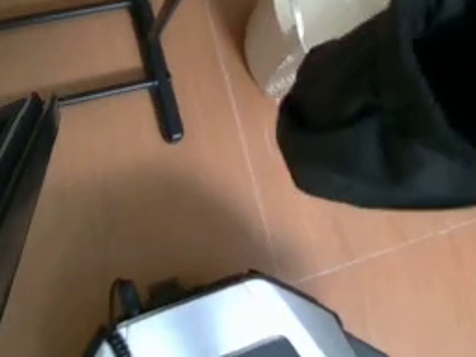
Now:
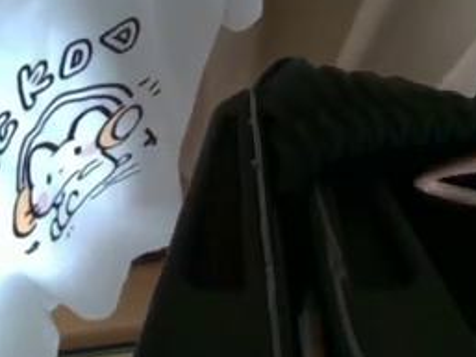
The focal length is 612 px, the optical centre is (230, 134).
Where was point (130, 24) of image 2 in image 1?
out of view
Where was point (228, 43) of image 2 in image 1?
out of view
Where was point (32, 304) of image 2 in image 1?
out of view
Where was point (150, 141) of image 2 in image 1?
out of view
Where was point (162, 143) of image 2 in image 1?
out of view
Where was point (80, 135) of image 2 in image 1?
out of view
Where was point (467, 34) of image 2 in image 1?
out of view
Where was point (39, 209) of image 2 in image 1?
out of view
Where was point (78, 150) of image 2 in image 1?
out of view
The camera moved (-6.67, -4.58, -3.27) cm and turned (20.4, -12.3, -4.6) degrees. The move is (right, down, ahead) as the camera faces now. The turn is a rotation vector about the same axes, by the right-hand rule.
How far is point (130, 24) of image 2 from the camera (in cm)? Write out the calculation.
Same point in image 1: out of view, so can't triangulate
Estimated depth ≈ 45.4 cm
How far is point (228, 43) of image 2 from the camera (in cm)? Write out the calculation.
Same point in image 1: out of view, so can't triangulate
Estimated depth ≈ 88.2 cm
